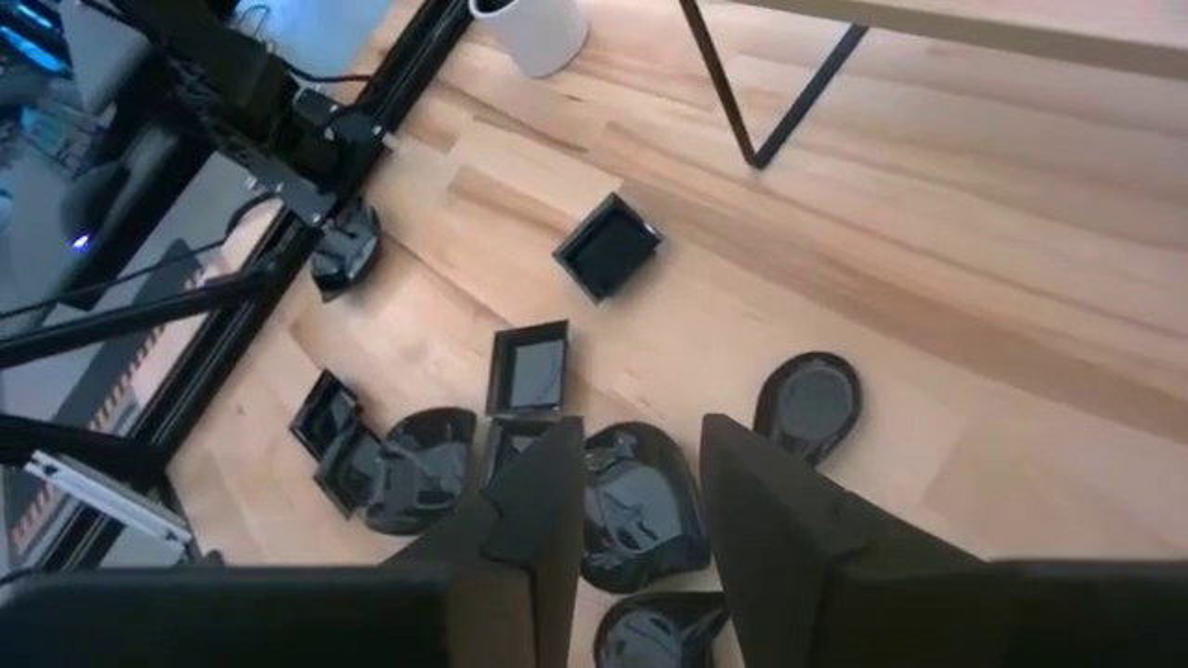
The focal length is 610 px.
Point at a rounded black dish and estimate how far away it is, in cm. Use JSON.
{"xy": [645, 546], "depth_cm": 31.1}
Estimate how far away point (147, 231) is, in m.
0.840
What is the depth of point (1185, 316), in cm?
25.4
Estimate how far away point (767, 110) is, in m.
0.400
